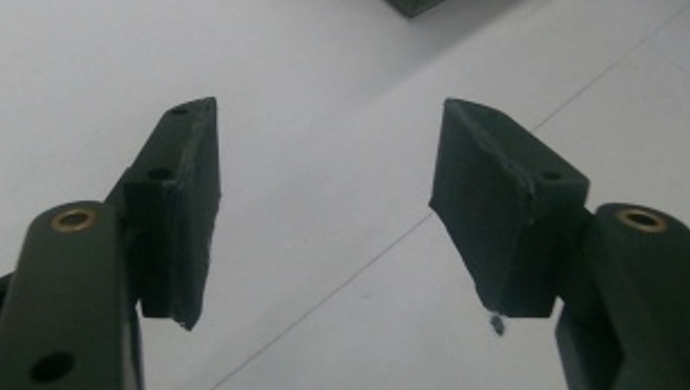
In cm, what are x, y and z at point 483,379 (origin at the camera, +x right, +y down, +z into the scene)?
(4.6, 6.2, 16.9)

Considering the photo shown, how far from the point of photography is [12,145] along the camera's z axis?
178 mm

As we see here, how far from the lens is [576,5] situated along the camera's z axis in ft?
0.90

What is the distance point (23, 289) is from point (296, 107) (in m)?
0.16

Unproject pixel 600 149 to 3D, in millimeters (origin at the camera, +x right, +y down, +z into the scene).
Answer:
(113, -20, 227)

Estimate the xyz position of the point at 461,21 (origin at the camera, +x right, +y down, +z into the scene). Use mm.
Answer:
(58, -88, 254)

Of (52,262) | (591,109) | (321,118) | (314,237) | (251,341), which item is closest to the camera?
(52,262)

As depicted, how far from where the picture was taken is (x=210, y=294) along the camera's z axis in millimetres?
166

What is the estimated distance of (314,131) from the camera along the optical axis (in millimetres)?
206

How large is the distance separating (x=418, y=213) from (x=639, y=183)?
0.333ft

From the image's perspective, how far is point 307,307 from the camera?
0.17 meters

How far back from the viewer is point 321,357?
0.534ft

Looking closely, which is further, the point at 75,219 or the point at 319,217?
the point at 319,217

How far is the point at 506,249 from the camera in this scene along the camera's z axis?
0.09 m

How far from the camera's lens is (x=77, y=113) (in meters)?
0.19

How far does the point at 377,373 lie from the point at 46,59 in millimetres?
187

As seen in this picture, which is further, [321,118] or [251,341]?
[321,118]

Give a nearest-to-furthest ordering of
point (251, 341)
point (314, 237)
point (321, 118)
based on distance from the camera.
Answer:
point (251, 341), point (314, 237), point (321, 118)

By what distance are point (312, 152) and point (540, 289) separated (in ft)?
0.41

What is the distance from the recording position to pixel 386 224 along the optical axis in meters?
0.19

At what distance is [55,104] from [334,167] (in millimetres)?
118

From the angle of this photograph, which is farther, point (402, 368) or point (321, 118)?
point (321, 118)
